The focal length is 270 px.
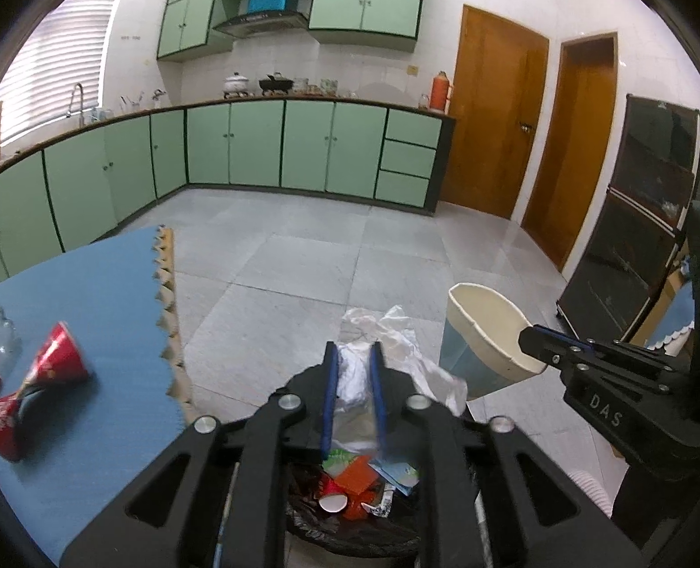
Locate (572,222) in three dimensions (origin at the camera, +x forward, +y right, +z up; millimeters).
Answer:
(1562, 1728, 478)

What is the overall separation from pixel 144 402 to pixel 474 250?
1756 millimetres

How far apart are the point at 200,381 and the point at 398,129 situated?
70.88 inches

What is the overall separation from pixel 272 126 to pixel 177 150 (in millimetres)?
868

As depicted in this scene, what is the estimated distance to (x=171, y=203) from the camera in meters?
1.770

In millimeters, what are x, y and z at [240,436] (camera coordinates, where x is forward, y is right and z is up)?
(65, -31, -44)

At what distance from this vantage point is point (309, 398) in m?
0.081

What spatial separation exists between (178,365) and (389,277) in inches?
43.51

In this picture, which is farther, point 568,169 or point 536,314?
point 568,169

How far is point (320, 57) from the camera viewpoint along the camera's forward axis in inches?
69.16

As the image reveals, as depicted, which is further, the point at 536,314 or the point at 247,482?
the point at 536,314

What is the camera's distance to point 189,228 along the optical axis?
143.5cm

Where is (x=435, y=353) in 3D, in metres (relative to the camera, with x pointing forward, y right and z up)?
(0.877, 0.291, -0.235)

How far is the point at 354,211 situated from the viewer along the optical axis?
1856mm

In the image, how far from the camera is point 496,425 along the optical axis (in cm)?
6.2

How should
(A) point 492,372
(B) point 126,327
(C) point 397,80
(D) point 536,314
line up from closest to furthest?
1. (A) point 492,372
2. (B) point 126,327
3. (D) point 536,314
4. (C) point 397,80

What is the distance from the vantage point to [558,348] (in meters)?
0.111

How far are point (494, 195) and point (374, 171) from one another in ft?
4.231

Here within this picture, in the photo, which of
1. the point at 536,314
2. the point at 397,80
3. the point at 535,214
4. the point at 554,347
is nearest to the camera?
the point at 554,347

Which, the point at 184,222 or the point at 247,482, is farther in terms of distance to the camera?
the point at 184,222

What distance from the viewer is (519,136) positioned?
1.893m

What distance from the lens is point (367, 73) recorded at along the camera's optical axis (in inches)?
71.57

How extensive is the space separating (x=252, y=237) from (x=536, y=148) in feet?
8.250
